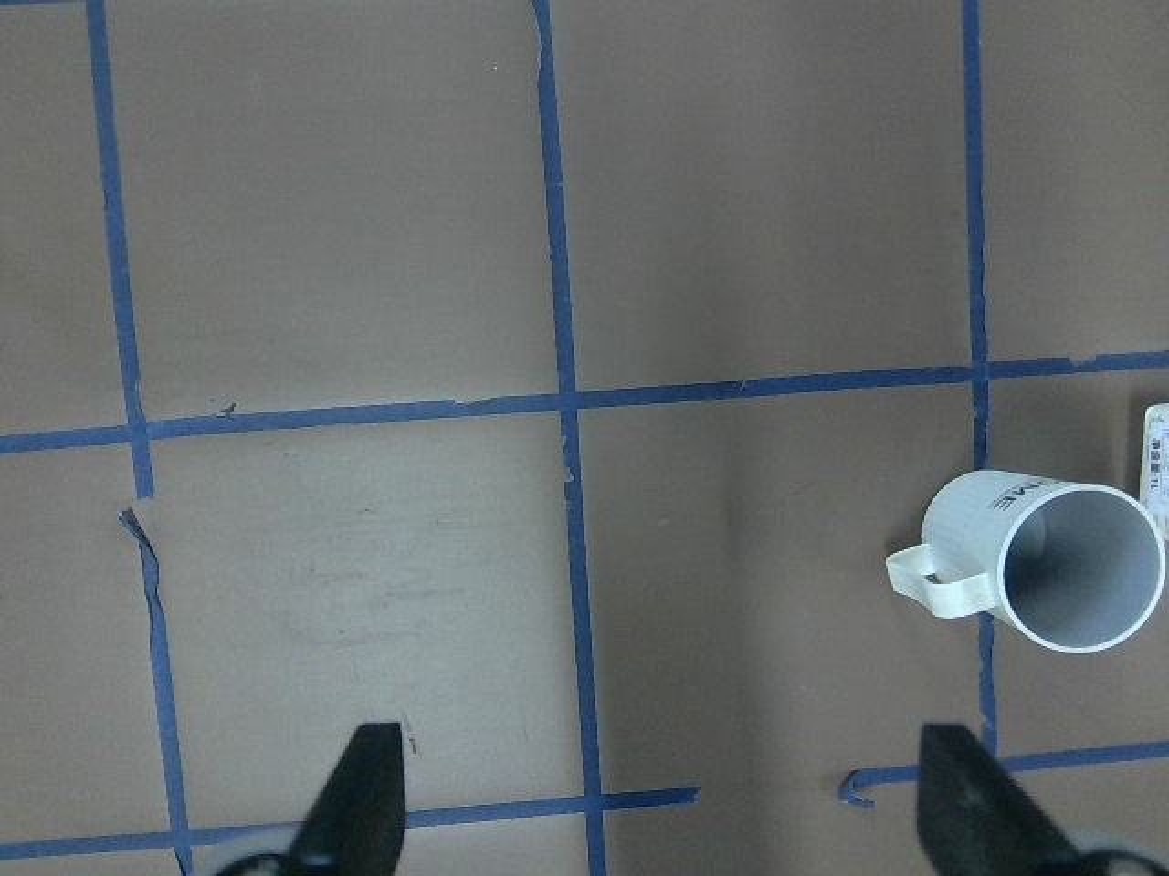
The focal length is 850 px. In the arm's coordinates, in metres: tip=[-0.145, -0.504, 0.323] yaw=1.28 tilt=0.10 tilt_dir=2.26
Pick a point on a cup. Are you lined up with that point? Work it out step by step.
Cup: at (1062, 557)
Where the gripper would land: (584, 526)
Error right in the picture: about 0.263 m
Error up in the picture: about -0.020 m
Picture right, in the arm's axes = (cos(yaw), sin(yaw)) = (cos(1.28), sin(1.28)) = (0.287, 0.958)
Picture up, in the arm's axes = (-sin(yaw), cos(yaw)) = (-0.958, 0.287)
Move = error right * picture right + error up * picture up = 0.263 * (0.287, 0.958) + (-0.020) * (-0.958, 0.287) = (0.095, 0.246) m
New position = tip + move = (-0.145, -0.504) + (0.095, 0.246) = (-0.050, -0.258) m
Distance to move = sqrt(0.095^2 + 0.246^2) = 0.264 m
Lined up (within 0.02 m)? 0.264 >= 0.02, so no
